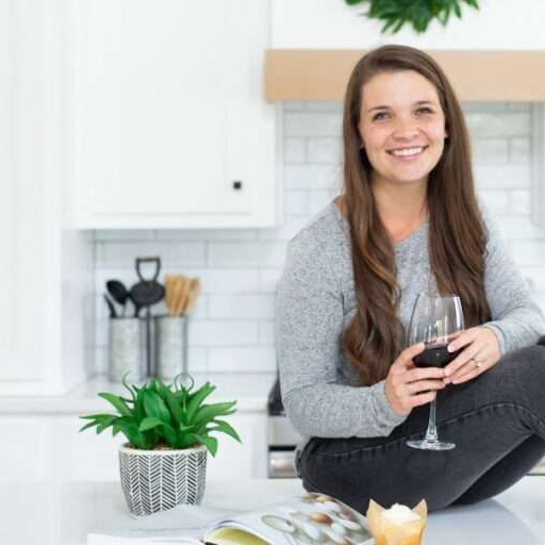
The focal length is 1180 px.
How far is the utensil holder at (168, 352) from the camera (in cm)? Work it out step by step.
Endpoints: (169, 315), (168, 383)
True span ≈ 22.2 cm
Span in pixels = sqrt((169 - 168)^2 + (383 - 315)^2) = 68 px
Distance = focal length * true span / span in pixels = 1180 * 22.2 / 68 = 385.2 cm
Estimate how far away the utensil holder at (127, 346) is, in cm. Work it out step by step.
Endpoints: (127, 317), (127, 381)
True span ≈ 20.6 cm
Span in pixels = 381 - 317 = 64 px
Distance = focal length * true span / span in pixels = 1180 * 20.6 / 64 = 379.8 cm
